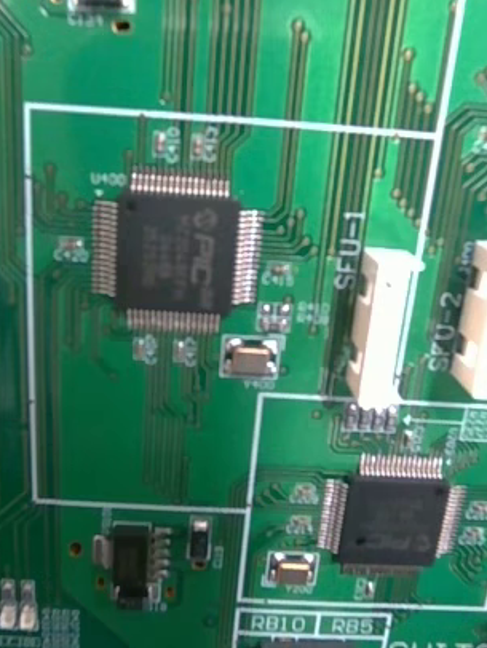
In this image, the depth of the spot at pixel 387,589 is roughly 66 millimetres.
The picture puts the spot at pixel 34,511 at a depth of 60 millimetres.
Taking depth into account, the spot at pixel 34,511 and the spot at pixel 48,315 are 20 millimetres apart.
The segment joining the spot at pixel 181,141 and the spot at pixel 288,586 has a length of 45 millimetres.
The distance between the lens and the spot at pixel 347,508 is 61 millimetres.
Measured in 3D, the distance from the spot at pixel 387,589 to the spot at pixel 347,508 is 12 millimetres.
The camera's distance to the spot at pixel 288,586 comes out to 65 millimetres.
